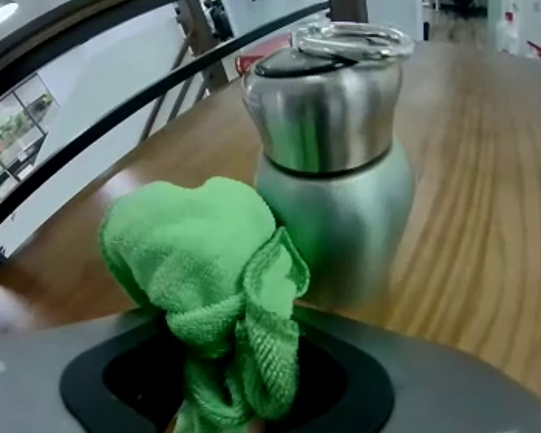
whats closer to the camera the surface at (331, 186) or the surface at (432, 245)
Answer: surface at (331, 186)
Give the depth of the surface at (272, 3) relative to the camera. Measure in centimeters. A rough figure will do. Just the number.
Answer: 261
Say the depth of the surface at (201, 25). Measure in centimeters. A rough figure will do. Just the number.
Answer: 157
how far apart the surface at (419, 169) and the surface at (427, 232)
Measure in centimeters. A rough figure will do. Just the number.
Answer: 7
